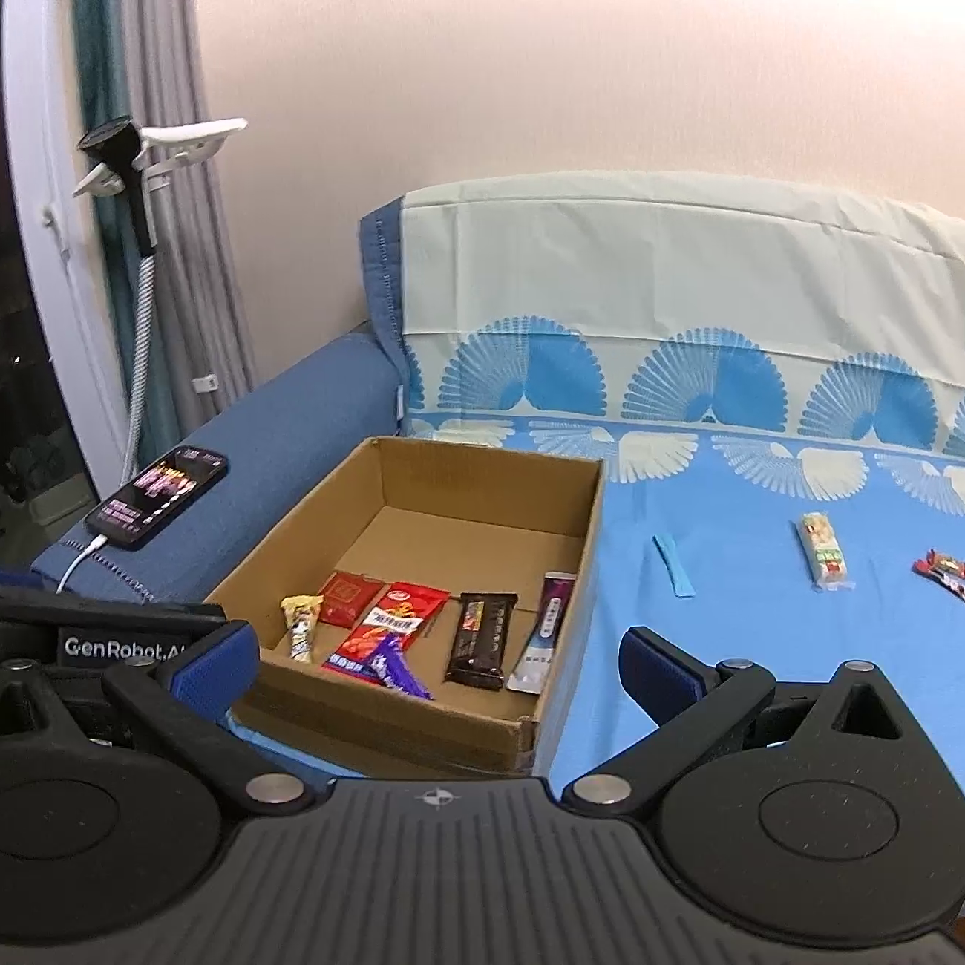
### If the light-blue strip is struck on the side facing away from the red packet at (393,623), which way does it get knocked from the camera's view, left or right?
left

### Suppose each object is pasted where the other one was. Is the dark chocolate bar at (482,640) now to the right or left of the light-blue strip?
right

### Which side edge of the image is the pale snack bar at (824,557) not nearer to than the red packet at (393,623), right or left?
left

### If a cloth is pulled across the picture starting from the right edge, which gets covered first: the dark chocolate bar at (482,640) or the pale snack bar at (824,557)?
the pale snack bar

